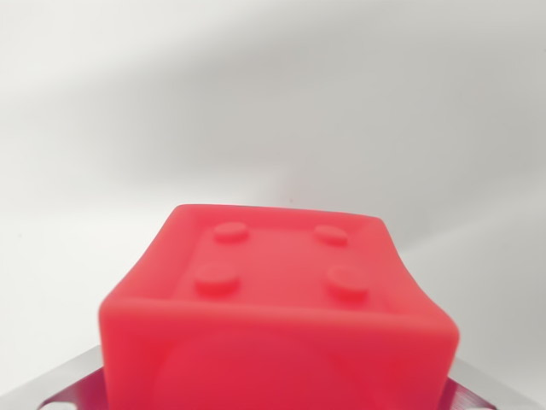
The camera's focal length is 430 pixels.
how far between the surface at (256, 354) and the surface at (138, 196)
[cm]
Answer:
Somewhere around 12.2 centimeters.
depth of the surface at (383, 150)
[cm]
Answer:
It's 16.7 centimeters away.
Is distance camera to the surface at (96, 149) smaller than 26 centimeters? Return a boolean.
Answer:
true
